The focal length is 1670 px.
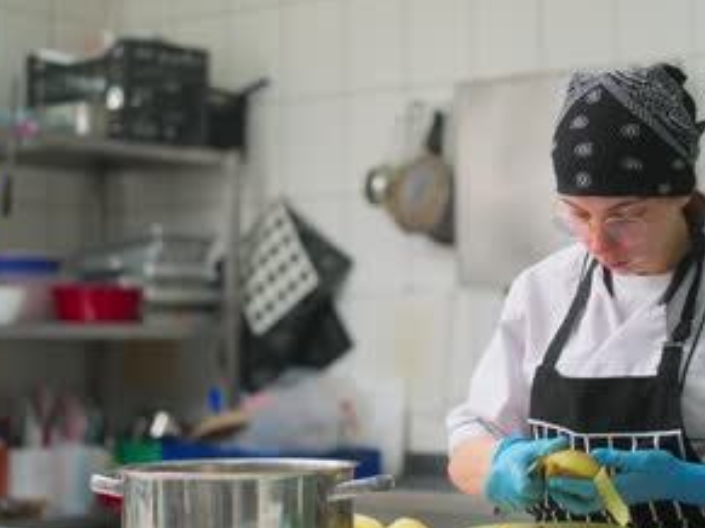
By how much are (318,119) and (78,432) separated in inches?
47.3

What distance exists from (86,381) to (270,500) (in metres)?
3.88

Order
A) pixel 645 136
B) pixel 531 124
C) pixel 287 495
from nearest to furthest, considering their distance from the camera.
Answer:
1. pixel 287 495
2. pixel 645 136
3. pixel 531 124

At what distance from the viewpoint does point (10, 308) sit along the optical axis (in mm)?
4676

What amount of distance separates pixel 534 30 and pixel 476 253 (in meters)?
0.65

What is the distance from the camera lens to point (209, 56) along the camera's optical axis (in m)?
5.40

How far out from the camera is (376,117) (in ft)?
16.5

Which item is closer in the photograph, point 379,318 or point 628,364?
point 628,364

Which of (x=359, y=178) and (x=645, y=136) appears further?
(x=359, y=178)

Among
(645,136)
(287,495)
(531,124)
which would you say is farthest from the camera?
(531,124)

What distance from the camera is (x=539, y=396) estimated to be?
2.47m

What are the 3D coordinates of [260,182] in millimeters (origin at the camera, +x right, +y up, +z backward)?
(-293, 259, -5334)

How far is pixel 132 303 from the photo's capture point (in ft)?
16.1

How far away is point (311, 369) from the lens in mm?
5154

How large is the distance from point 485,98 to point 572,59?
27cm

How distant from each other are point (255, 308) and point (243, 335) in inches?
4.1

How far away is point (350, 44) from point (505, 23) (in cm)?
57

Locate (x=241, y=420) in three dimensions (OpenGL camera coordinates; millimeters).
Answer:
(-322, -453, -4860)

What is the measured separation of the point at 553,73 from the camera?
4.58 meters

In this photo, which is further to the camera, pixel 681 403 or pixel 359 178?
pixel 359 178

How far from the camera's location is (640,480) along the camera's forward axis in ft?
6.83

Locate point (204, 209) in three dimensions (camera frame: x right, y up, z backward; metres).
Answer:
(-0.48, 0.18, -5.48)

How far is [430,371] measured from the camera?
4.85 metres
